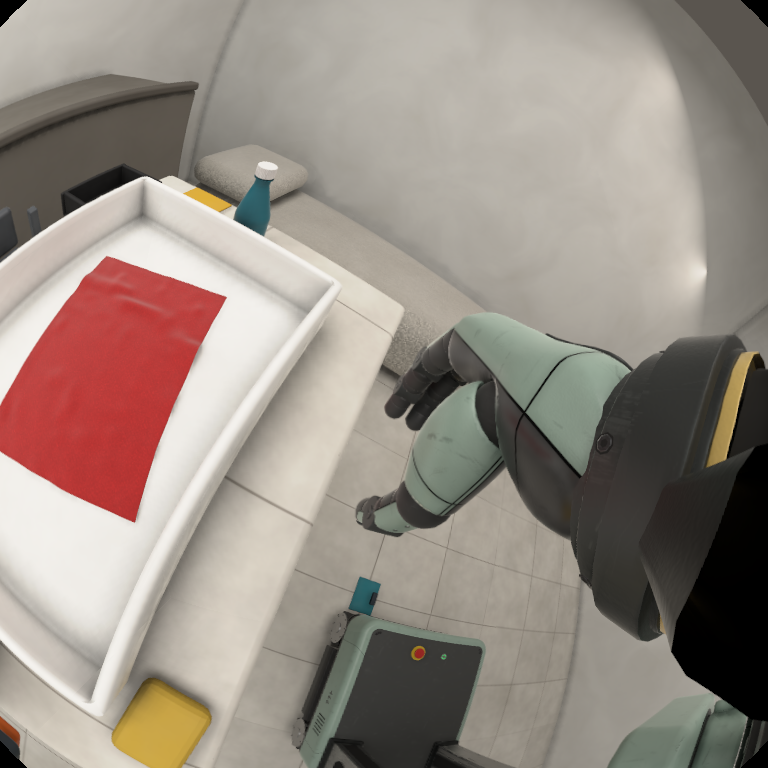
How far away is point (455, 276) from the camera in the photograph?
1.66m

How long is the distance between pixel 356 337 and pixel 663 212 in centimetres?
171.2

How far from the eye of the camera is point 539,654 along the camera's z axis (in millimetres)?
1066

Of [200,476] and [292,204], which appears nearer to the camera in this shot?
[200,476]

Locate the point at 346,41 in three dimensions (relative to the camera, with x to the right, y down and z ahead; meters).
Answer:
(-0.175, -1.596, 0.837)

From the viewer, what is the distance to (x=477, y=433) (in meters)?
0.09

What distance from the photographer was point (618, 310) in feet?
4.72

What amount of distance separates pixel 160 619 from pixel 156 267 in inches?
15.56

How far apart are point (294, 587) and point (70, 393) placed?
925 mm

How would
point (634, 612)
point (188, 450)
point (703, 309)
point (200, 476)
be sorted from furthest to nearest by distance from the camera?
point (703, 309) → point (188, 450) → point (200, 476) → point (634, 612)

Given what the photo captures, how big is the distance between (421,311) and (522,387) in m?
1.25

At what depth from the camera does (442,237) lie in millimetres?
1519

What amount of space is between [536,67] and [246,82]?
4.785 ft

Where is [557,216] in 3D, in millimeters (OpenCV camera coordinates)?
(848, -818, 1232)

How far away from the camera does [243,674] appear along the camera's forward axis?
0.567 feet

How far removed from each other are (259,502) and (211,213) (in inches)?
13.67

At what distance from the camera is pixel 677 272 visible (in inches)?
44.24

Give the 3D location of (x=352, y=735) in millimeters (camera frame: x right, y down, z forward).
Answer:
(-83, 929, 455)

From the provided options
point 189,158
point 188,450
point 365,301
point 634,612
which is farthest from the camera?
point 189,158

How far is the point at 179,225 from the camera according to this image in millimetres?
339

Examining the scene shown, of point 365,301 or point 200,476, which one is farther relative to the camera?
point 365,301

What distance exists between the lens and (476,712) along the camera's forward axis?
790 millimetres

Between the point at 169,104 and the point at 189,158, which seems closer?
the point at 169,104
